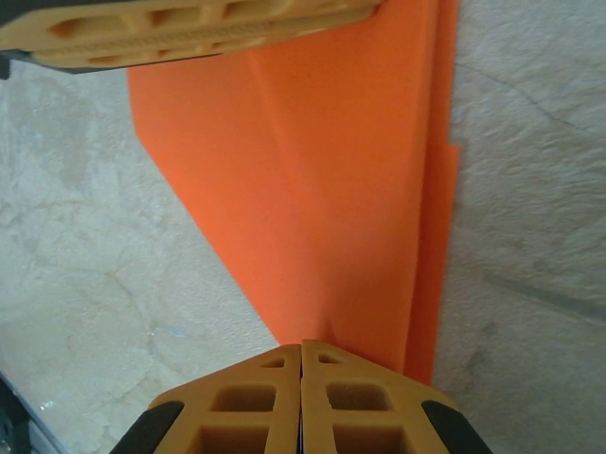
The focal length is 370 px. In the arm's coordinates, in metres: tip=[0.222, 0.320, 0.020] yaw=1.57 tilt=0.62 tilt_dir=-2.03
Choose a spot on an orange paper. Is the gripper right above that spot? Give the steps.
Orange paper: at (291, 146)
Spot straight below the gripper: (317, 346)
Offset right in the image ≈ -0.006 m
Offset up in the image ≈ 0.052 m
Image right, in the arm's axes = (cos(yaw), sin(yaw)) = (cos(1.57), sin(1.57)) = (0.001, 1.000)
Image up, in the arm's axes = (-sin(yaw), cos(yaw)) = (-1.000, 0.001)
Move = offset right * image right + offset up * image up = -0.006 * (0.001, 1.000) + 0.052 * (-1.000, 0.001) = (-0.052, -0.006) m
New position = tip + move = (0.222, 0.320) + (-0.052, -0.006) = (0.170, 0.314) m
Distance to move = sqrt((-0.052)^2 + (-0.006)^2) = 0.052 m
Lined up (within 0.02 m)? 0.052 >= 0.02, so no
